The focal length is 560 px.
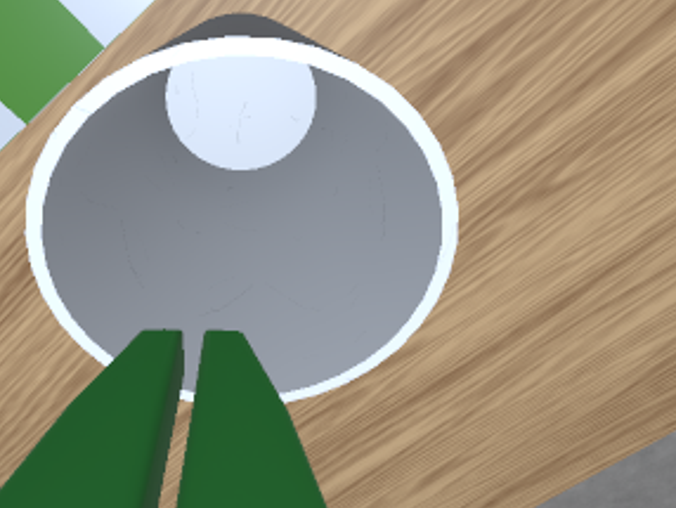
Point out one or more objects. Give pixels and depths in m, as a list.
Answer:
- cup (244, 206): 0.185 m

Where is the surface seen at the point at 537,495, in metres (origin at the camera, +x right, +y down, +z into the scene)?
(0.106, 0.131, 0.342)

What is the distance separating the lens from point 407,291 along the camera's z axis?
126 millimetres

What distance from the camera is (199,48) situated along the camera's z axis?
0.085m

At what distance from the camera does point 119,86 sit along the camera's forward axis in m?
0.086

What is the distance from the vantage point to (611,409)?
31.0 cm

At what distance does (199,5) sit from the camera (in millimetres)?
172

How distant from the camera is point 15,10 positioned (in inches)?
6.34

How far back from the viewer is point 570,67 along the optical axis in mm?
206

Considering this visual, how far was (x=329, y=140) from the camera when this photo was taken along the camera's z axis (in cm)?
17.8
